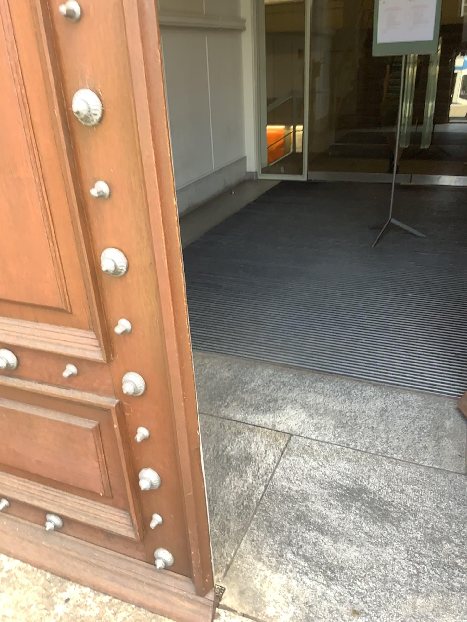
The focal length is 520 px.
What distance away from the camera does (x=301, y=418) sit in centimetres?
229

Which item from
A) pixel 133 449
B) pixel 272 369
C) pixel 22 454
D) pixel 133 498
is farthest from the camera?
pixel 272 369

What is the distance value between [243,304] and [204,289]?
1.28 feet

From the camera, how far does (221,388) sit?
2510 mm

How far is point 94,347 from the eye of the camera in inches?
49.0

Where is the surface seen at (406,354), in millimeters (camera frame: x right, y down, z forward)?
(918, 267, 2732)

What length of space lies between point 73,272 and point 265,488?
1.16 metres

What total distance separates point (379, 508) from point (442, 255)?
2.74 meters

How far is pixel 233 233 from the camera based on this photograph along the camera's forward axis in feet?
15.5

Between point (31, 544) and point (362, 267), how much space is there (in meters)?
2.96

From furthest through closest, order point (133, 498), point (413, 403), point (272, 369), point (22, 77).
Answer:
point (272, 369) > point (413, 403) > point (133, 498) > point (22, 77)

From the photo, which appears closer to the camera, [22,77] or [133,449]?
[22,77]

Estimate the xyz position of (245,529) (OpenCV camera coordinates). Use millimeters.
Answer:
(45, 763, 1746)

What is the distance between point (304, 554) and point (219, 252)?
9.67ft

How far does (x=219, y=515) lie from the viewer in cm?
181

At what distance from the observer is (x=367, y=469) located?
1.98 meters

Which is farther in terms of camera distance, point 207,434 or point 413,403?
point 413,403

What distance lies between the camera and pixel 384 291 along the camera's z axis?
3490mm

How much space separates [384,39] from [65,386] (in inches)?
142

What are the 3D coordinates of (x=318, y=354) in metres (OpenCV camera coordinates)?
(0.46, 0.27, 2.78)

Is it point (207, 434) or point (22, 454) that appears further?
point (207, 434)

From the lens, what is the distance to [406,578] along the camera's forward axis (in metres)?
1.57

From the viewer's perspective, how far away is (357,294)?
348cm
